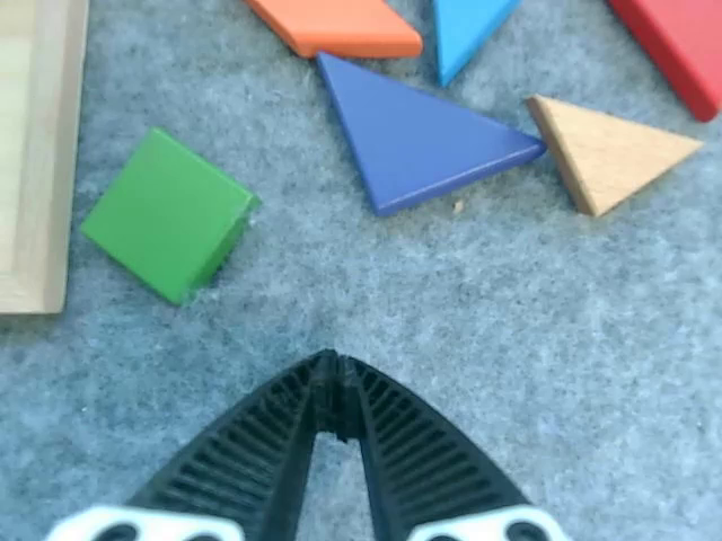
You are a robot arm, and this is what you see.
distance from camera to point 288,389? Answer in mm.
110 millimeters.

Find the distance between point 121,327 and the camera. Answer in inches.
5.5 inches.

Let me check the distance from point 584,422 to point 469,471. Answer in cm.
5.5 centimeters.

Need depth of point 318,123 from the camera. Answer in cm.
14.4 centimeters.

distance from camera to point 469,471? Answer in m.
0.088 meters.

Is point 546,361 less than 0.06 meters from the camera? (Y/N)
N.

